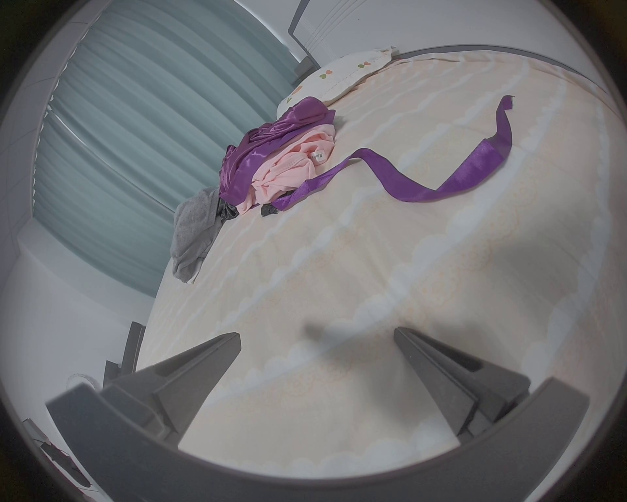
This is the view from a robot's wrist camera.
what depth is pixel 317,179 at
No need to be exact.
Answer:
about 19 centimetres
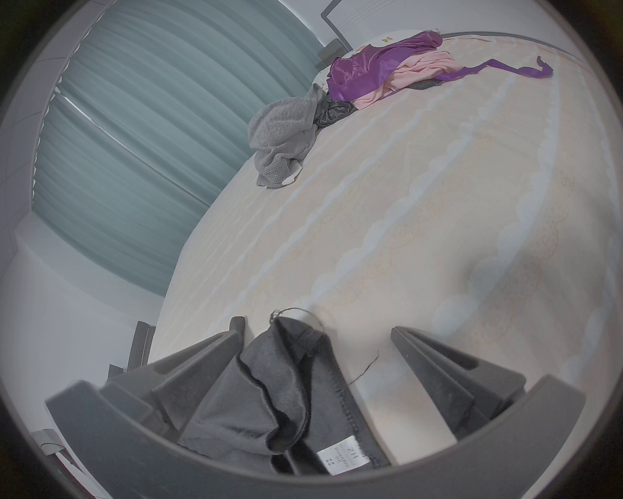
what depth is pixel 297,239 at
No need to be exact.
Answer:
about 18 centimetres
